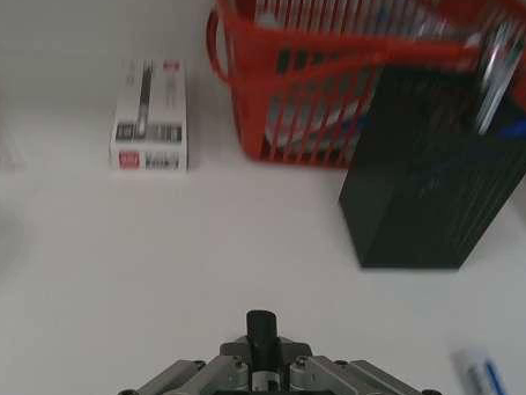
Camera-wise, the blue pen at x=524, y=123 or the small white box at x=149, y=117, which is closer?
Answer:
the blue pen
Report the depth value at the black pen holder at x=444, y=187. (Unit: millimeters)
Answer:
253 mm
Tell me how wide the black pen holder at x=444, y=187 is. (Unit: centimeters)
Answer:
9.6 cm
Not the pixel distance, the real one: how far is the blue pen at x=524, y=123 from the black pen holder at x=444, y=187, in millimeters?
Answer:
50 mm
